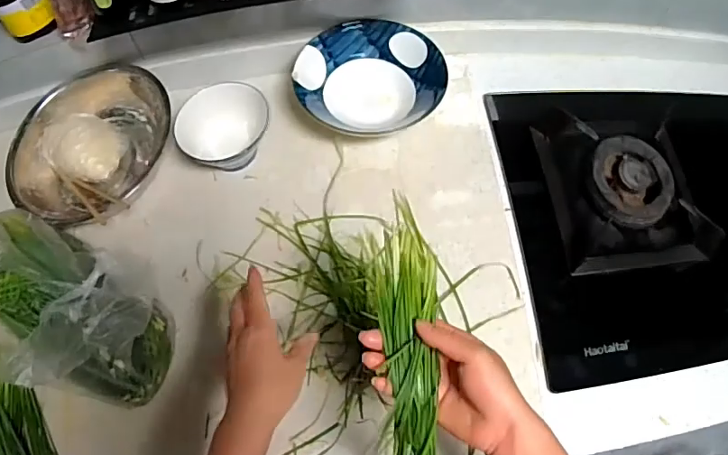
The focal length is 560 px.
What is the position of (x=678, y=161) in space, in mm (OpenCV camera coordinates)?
(472, -111, 739)

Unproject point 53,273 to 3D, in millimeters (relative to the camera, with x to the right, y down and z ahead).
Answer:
(-374, 46, 595)

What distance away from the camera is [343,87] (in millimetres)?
834

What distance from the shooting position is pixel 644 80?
79.0 cm

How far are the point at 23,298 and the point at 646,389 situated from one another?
0.795 m

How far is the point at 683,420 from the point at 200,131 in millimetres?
739

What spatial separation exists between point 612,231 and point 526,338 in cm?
19.2

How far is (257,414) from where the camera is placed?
0.420 m

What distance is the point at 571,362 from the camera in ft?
2.066

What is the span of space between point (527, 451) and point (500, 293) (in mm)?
311

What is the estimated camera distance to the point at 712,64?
2.484 ft

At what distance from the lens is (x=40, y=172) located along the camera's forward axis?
0.742 metres

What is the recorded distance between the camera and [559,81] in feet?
2.631

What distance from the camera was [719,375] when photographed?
0.610 meters

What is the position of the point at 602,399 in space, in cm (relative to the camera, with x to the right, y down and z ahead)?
(29.4, 20.3, 61.1)

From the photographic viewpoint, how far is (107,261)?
512 mm

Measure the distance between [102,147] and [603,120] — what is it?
0.739 metres

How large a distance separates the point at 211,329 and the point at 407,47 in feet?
1.519
